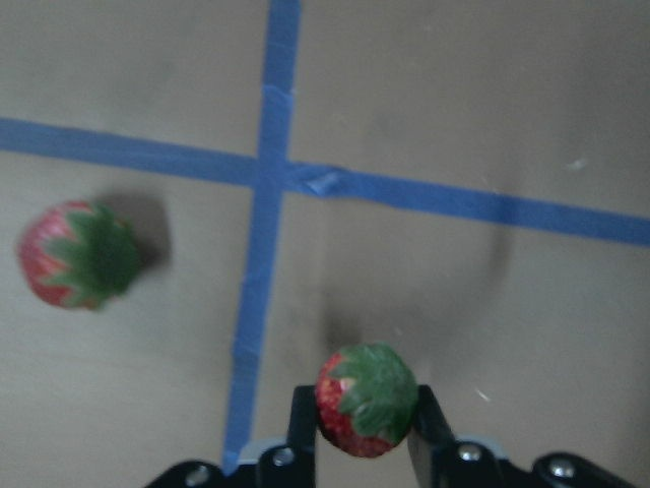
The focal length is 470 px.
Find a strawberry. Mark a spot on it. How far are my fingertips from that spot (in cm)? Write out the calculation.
Where the fingertips would meet: at (362, 415), depth ≈ 16.0 cm
Strawberry: at (367, 388), depth ≈ 13.5 cm
Ahead = object depth - fingertip depth = 13.5 - 16.0 = -2.5 cm
Right of the fingertips ≈ -0.1 cm
Down from the fingertips ≈ -1.7 cm
Total distance = √(ahead² + right² + down²) = √((-2.5)² + (-0.1)² + (-1.7)²) = 3.0 cm
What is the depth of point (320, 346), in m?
0.18
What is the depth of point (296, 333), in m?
0.18
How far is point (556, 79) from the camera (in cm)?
16.8
